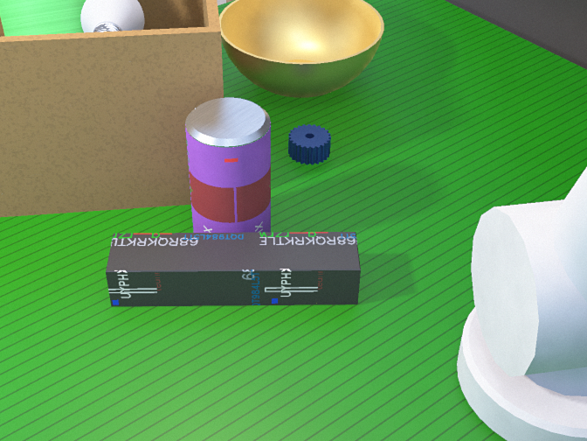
So how far away from us is the can @ (230, 166) in this picture in mm? Answer: 660mm.
Range to the gear @ (309, 144) in mm? Answer: 822mm.
is the box @ (233, 269) closer than 1000mm to the camera Answer: Yes.
Depth reading at the bowl @ (300, 43) in mm? Answer: 988mm.
depth from camera for point (102, 373)
[mm] Answer: 631mm.
what depth is point (461, 73) at
[mm] Answer: 966mm.
